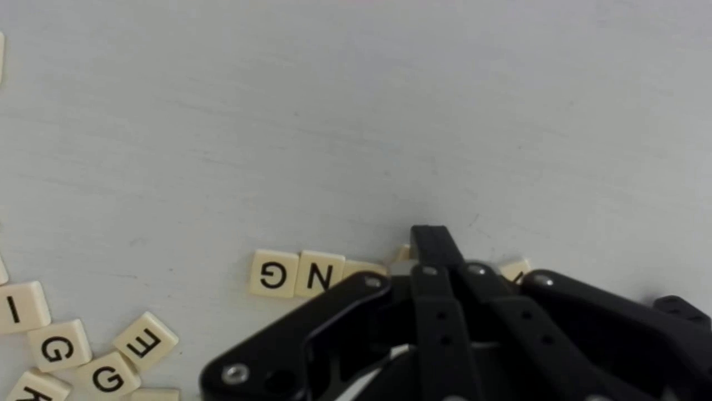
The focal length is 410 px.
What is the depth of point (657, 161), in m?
0.182
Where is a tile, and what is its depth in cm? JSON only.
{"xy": [60, 348], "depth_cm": 16.4}
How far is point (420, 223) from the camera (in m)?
0.175
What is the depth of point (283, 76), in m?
0.157
